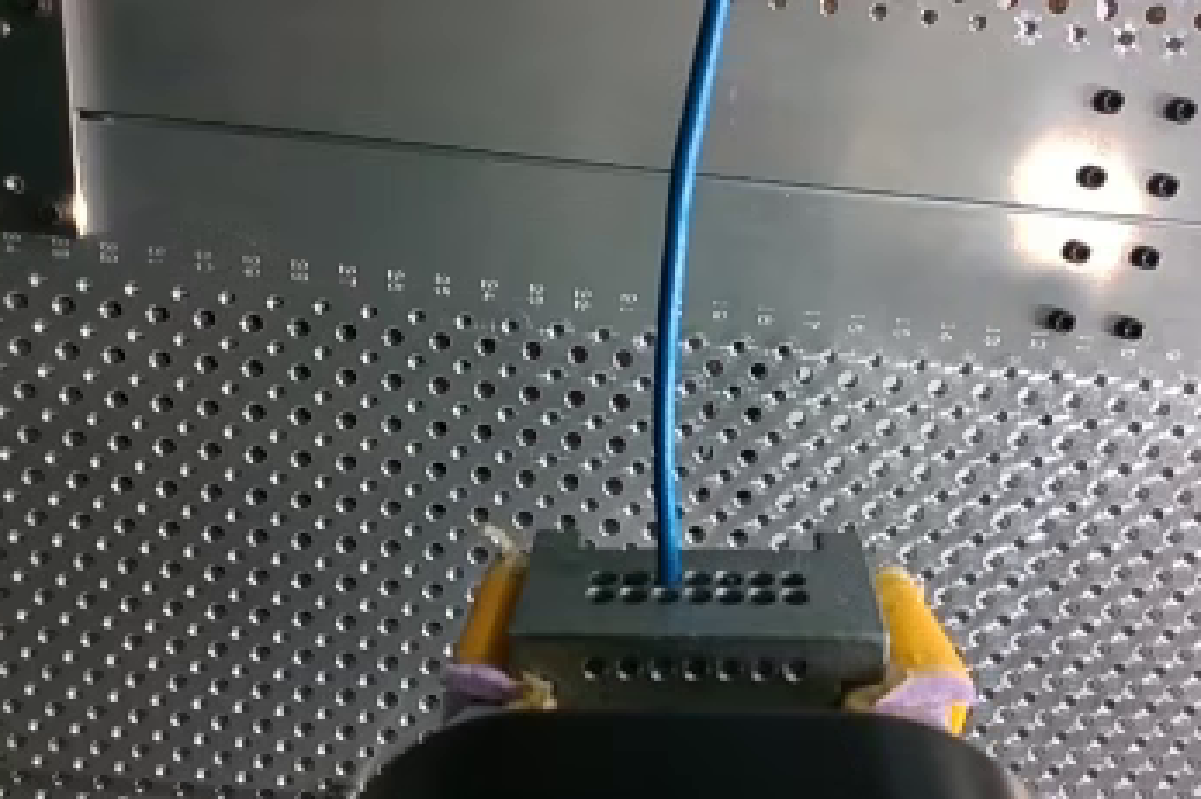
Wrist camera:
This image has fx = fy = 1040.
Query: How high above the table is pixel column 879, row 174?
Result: 0.0 cm.
